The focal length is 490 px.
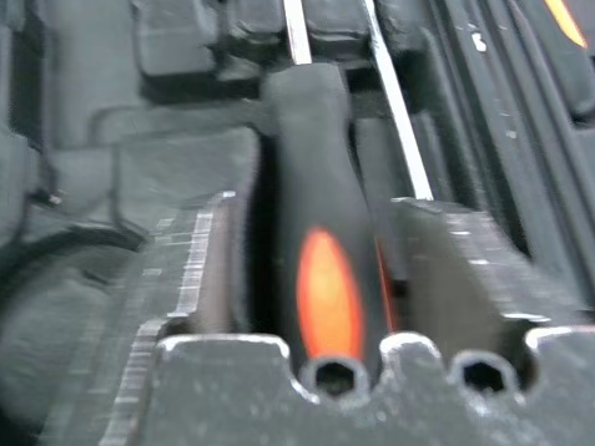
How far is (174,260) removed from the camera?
6.5cm

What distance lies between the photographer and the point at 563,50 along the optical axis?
0.132 meters

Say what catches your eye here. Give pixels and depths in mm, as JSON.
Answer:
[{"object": "screwdriver", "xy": [318, 234], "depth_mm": 92}]

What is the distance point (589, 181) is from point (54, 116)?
0.456 feet

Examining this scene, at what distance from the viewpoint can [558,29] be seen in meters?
0.134

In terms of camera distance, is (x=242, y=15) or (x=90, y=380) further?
(x=242, y=15)

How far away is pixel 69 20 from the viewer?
0.150 metres

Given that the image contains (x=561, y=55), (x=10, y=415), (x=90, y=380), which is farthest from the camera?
(x=561, y=55)

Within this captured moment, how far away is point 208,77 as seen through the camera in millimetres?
134

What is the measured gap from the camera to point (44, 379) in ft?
0.348

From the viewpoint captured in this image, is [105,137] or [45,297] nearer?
[45,297]

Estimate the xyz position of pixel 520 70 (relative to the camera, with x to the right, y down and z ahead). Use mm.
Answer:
(57, -39, 126)

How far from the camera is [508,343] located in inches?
2.33

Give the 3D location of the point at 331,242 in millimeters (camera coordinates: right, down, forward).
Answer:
(6, 3, 91)

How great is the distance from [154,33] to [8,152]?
1.91 inches

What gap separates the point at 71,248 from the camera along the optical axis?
0.380 ft

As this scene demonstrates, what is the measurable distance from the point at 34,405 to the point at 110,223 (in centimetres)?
4.2

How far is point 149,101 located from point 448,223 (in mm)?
99
